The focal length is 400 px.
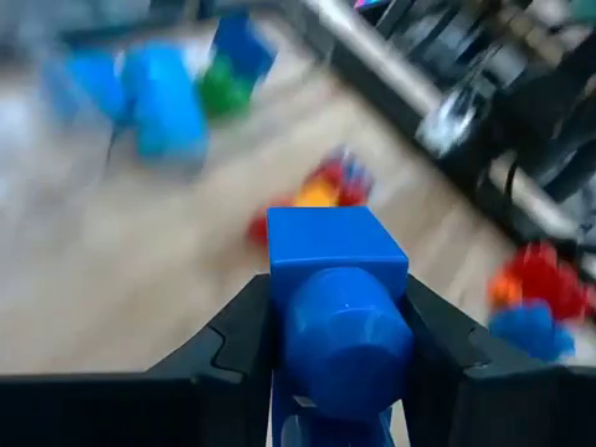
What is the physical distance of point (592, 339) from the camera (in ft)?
1.720

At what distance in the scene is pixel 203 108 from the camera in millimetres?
428

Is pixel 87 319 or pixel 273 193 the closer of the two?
pixel 87 319

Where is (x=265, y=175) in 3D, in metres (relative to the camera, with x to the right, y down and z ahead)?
(-0.035, -0.050, 0.421)

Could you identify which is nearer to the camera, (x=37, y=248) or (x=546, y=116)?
(x=37, y=248)

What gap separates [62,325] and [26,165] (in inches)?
5.31

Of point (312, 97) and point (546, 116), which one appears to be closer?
point (546, 116)

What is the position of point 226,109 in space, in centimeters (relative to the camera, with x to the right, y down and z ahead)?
(-7.8, -12.4, 43.9)

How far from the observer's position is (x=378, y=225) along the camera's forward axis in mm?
107

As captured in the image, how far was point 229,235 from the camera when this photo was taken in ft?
1.186

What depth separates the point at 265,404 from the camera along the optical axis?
0.086 meters

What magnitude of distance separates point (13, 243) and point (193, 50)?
30.5cm

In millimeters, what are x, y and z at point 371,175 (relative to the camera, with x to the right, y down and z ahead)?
(92, -59, 503)

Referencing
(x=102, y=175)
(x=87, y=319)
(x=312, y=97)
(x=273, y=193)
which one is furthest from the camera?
(x=312, y=97)

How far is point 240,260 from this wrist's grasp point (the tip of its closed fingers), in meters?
0.251

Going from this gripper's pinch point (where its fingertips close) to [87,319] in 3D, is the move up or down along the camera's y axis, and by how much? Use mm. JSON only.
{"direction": "down", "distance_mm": 46}

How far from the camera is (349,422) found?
0.086 m

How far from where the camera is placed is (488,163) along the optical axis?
1.780 feet

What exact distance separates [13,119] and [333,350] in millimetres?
365

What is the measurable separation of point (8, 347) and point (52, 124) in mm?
190

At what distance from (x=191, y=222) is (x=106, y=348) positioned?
124 millimetres

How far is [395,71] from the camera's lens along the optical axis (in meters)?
0.669

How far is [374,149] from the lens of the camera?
53.6 cm

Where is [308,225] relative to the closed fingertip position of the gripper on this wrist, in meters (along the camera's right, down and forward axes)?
(-0.006, -0.019, -0.004)

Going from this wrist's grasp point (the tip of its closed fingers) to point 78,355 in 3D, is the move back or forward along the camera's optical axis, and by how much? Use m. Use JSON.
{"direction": "forward", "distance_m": 0.149}

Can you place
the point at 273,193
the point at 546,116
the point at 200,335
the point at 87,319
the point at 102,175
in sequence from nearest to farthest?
1. the point at 200,335
2. the point at 87,319
3. the point at 102,175
4. the point at 273,193
5. the point at 546,116

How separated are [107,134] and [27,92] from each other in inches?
2.92
